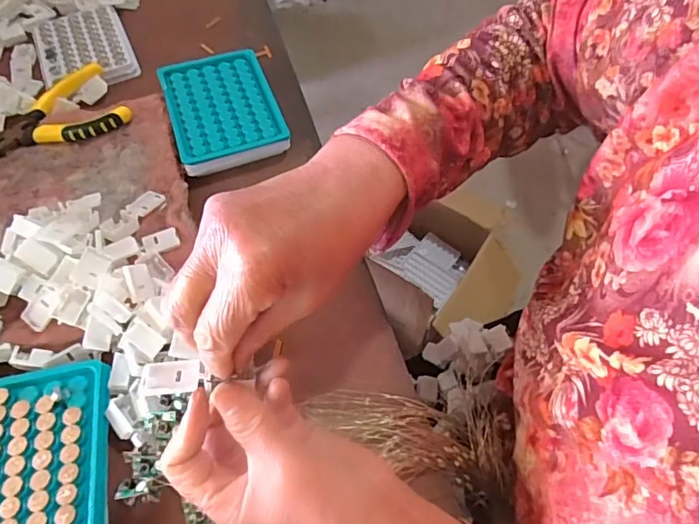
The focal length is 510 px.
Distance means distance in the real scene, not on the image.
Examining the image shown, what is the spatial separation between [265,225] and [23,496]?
22.7cm

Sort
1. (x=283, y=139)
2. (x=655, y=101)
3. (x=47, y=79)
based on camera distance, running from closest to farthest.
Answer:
1. (x=655, y=101)
2. (x=283, y=139)
3. (x=47, y=79)

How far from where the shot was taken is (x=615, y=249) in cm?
24.8

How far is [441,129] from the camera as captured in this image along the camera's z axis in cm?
27.7

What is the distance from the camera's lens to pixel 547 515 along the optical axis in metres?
0.270

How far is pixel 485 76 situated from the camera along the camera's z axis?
303 mm

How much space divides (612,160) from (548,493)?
0.606 ft

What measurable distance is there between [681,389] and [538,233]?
3.858ft

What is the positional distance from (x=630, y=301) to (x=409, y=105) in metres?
0.149

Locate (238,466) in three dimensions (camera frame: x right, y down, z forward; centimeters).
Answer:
(-5.8, 10.8, 26.7)

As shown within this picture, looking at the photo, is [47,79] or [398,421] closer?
[398,421]

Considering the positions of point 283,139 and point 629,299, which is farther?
point 283,139

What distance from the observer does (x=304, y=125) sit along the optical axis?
48.1 centimetres

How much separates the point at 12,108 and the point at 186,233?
9.52 inches

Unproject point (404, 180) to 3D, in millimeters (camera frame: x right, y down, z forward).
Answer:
(28, -42, 258)

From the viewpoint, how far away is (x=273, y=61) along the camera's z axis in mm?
538

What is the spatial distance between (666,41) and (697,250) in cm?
10.6

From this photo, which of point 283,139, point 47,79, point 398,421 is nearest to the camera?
point 398,421

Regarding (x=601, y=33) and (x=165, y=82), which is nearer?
(x=601, y=33)

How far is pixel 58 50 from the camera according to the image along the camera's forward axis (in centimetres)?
54.3

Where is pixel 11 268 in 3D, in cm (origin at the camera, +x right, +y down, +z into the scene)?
(-23.7, 0.4, 35.5)

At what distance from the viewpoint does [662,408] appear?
206 mm

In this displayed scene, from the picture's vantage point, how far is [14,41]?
56.1 cm
